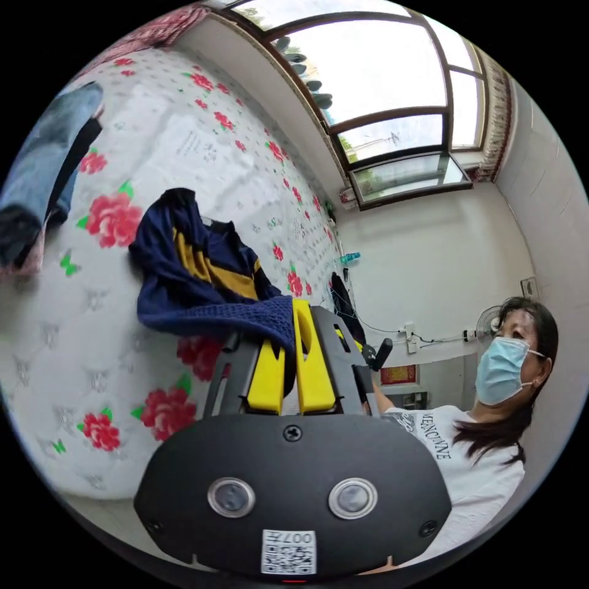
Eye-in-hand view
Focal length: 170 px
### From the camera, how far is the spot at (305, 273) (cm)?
about 106.1 cm

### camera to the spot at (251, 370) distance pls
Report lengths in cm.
about 7.2 cm

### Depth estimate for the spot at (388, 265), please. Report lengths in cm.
about 187.3 cm

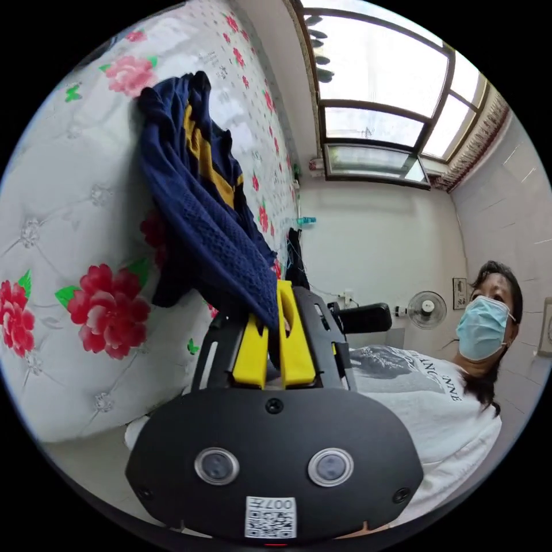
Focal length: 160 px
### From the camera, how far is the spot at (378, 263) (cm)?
about 183.8 cm

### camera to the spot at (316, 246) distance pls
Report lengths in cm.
about 207.9 cm

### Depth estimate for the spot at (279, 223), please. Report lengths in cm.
about 114.3 cm

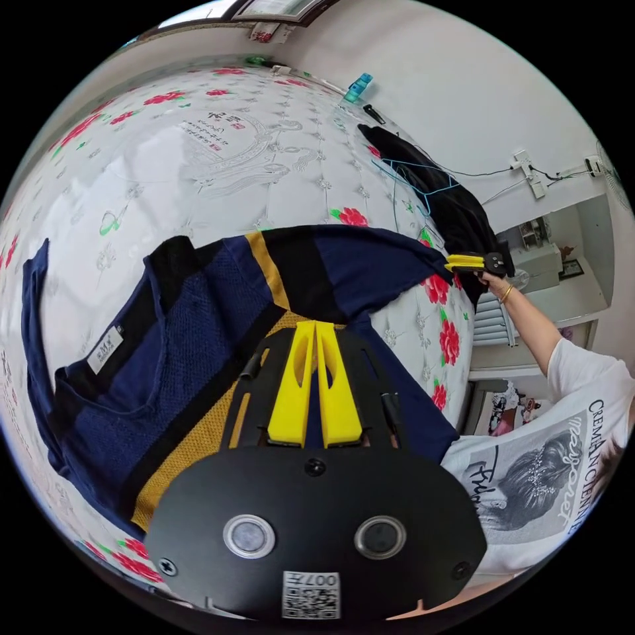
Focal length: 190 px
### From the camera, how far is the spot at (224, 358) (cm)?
about 19.1 cm

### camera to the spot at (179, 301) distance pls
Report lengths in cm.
about 17.5 cm

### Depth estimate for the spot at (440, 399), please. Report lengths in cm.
about 39.7 cm

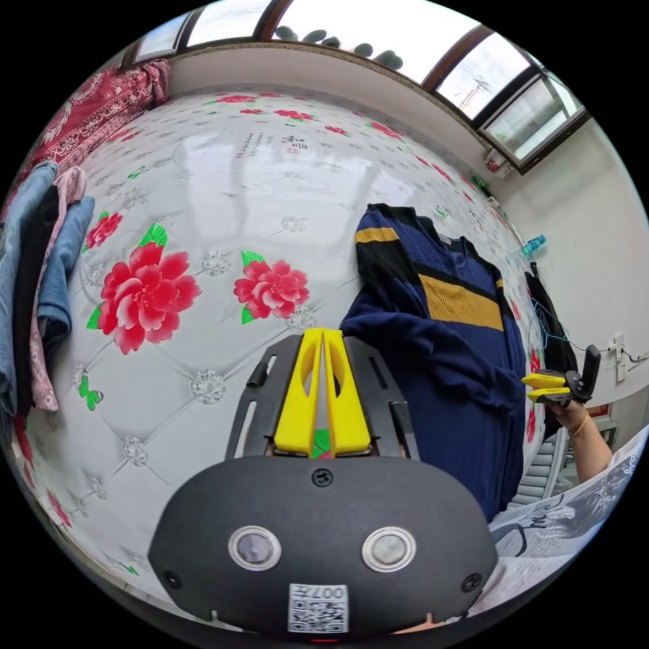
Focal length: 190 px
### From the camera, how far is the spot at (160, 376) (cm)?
about 14.7 cm

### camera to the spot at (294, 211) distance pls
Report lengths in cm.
about 25.9 cm

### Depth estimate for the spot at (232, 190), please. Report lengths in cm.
about 23.7 cm

